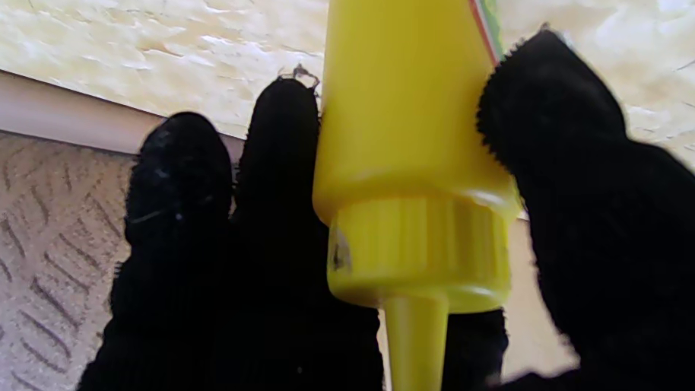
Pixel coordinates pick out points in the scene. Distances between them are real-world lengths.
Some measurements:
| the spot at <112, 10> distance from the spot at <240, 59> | 7.1cm. |
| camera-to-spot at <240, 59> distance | 24.2cm. |
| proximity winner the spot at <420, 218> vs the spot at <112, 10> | The spot at <420, 218>. |
